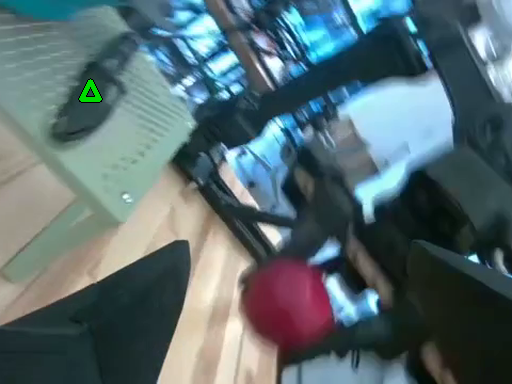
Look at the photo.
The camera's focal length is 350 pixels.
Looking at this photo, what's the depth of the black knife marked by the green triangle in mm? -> The depth is 255 millimetres.
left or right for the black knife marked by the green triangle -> Confirmed: left.
